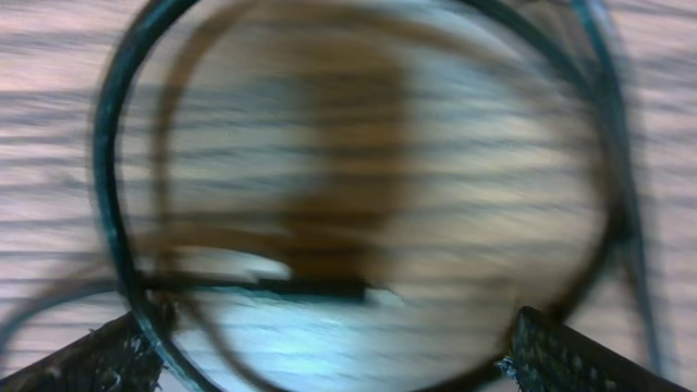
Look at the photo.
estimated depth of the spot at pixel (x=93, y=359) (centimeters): 6.5
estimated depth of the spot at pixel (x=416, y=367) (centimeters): 10.3
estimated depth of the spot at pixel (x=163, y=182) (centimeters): 8.4
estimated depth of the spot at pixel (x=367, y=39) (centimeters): 7.7
